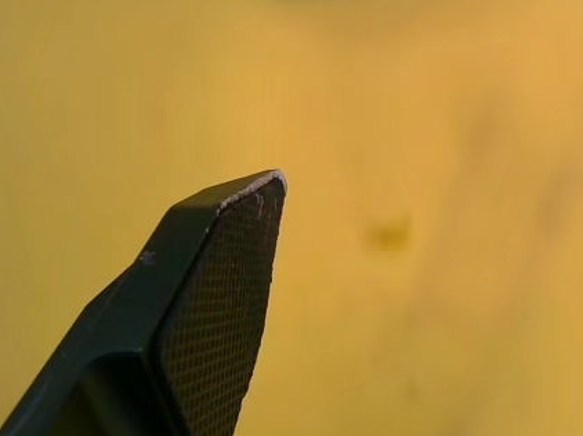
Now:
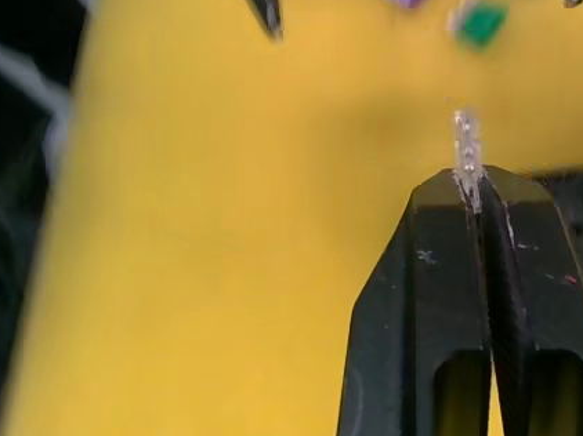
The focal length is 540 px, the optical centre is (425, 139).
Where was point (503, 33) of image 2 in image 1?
out of view
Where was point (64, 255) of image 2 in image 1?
out of view
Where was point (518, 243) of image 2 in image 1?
on the gripper
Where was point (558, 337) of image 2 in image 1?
on the gripper
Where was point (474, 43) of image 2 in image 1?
out of view
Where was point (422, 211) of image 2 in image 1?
on the gripper
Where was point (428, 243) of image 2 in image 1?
on the gripper
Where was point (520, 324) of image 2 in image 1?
on the gripper
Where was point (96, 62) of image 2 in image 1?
out of view
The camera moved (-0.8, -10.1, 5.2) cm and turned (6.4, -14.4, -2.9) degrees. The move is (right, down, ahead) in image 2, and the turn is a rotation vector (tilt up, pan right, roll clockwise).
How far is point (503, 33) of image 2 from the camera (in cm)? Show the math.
Match in image 1: out of view, so can't triangulate
Estimated depth ≈ 21.1 cm
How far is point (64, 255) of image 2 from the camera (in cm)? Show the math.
Match in image 1: out of view, so can't triangulate
Estimated depth ≈ 19.1 cm
